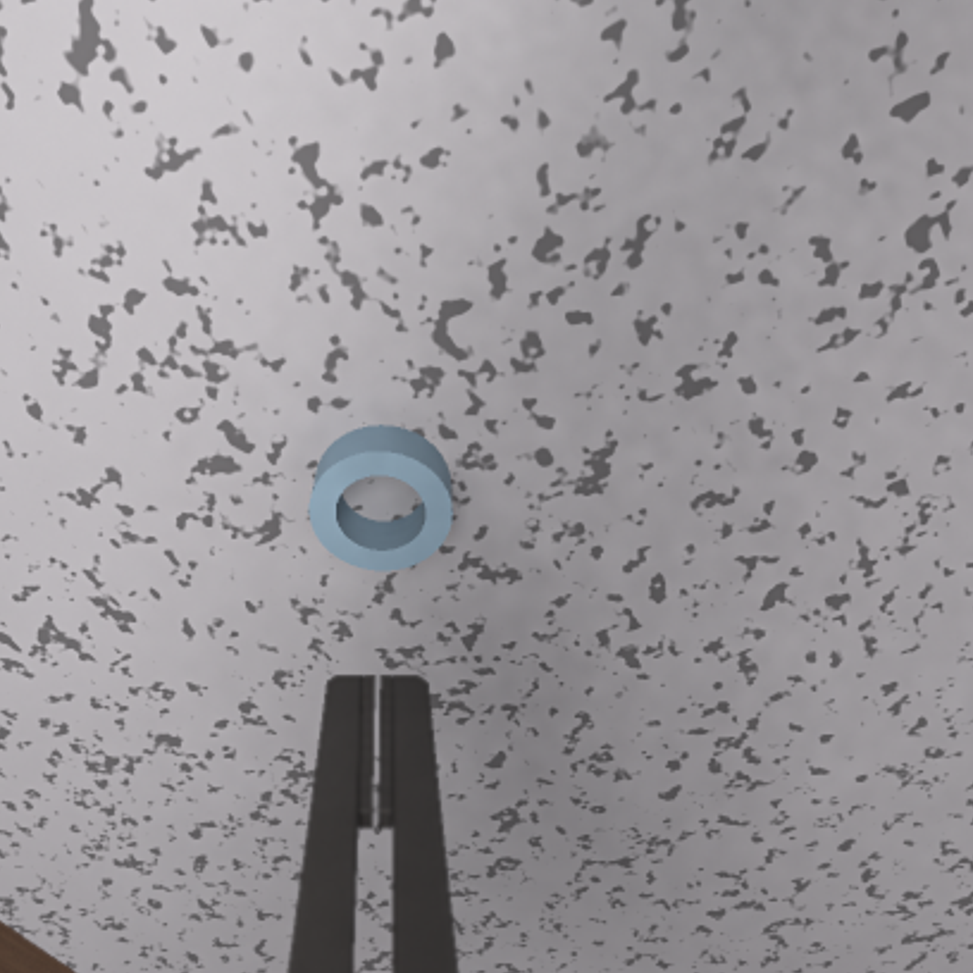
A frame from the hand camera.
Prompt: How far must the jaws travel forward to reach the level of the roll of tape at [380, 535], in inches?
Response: 6.1 inches.

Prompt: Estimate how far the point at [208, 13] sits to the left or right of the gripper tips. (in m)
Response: For the point at [208, 13]: 0.047 meters left.

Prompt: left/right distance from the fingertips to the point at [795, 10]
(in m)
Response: My estimate is 0.111 meters right.

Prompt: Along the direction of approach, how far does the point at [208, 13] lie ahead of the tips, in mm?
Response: About 166 millimeters along the axis.

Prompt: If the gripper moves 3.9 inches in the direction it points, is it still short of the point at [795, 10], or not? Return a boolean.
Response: True

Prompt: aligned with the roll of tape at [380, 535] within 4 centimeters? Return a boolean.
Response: False

